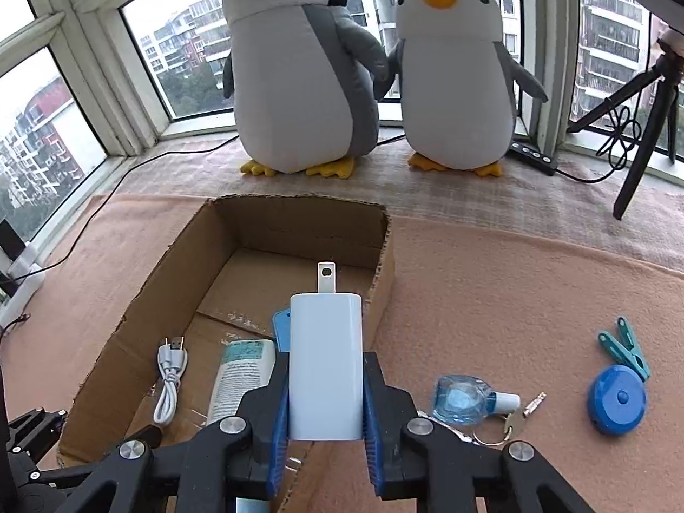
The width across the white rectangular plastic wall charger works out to 22mm.
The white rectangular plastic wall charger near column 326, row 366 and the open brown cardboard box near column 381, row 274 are 108mm apart.
